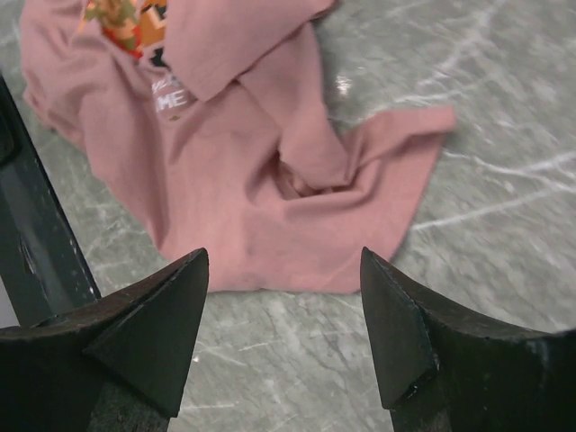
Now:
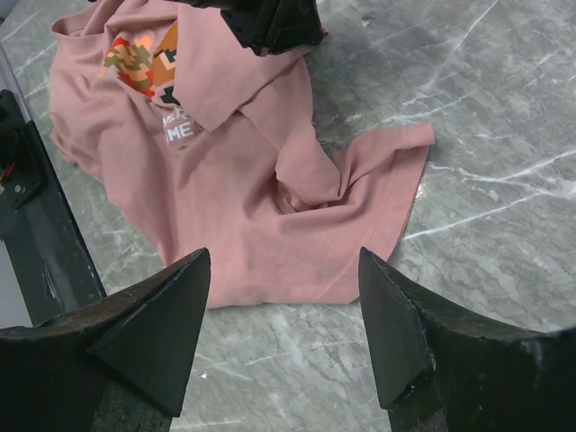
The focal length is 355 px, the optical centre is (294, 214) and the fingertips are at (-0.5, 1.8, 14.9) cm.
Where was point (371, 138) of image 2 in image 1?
[384, 119]
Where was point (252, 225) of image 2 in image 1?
[252, 209]
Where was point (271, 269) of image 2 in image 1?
[272, 256]
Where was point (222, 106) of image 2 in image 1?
[218, 74]
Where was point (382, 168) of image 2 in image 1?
[393, 153]
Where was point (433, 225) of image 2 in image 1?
[443, 215]
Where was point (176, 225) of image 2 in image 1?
[167, 203]
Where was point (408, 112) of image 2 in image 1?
[423, 93]
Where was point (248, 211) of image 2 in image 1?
[249, 194]
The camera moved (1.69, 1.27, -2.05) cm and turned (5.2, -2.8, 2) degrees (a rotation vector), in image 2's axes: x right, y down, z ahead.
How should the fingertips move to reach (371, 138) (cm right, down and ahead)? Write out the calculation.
In image 1: (384, 119)
Lens distortion: small
Without the rotation = (384, 119) rotated by (-5.2, 2.8, -2) degrees = (398, 148)
Parallax in x = 398 − 371 = 27 px
Pixels from centre = 398 − 294 = 104 px
Depth = (focal length × move right − pixels from centre × move ahead) ÷ parallax = (355 × 1.69 − 104 × (-2.05)) ÷ 27 = (599.95 − (-213.2)) ÷ 27 = 813.15 ÷ 27 = 30.1 cm
Right of the camera = (x − centre x) × depth ÷ focal length = (371 − 294) × 30.1 ÷ 355 = 6.5 cm
Down from the camera = (y − centre y) × depth ÷ focal length = (138 − 214) × 30.1 ÷ 355 = -6.4 cm
From the fingertips = (right, down, depth) − fingertips = (6.5, -6.4, 30.1) − (-0.5, 1.8, 14.9) = (7.0, -8.2, 15.2) cm
Between the fingers? no
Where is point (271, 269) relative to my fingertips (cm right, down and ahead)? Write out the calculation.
In image 1: (272, 256)
Lens distortion: small
Without the rotation = (272, 256) rotated by (-5.2, 2.8, -2) degrees = (291, 289)
Parallax in x = 291 − 271 = 20 px
Pixels from centre = 291 − 294 = -3 px
Depth = (focal length × move right − pixels from centre × move ahead) ÷ parallax = (355 × 1.69 − (-3) × (-2.05)) ÷ 20 = (599.95 − 6.15) ÷ 20 = 593.8 ÷ 20 = 29.7 cm
Right of the camera = (x − centre x) × depth ÷ focal length = (271 − 294) × 29.7 ÷ 355 = -1.9 cm
Down from the camera = (y − centre y) × depth ÷ focal length = (269 − 214) × 29.7 ÷ 355 = 4.6 cm
From the fingertips = (right, down, depth) − fingertips = (-1.9, 4.6, 29.7) − (-0.5, 1.8, 14.9) = (-1.4, 2.8, 14.8) cm
Between the fingers? no
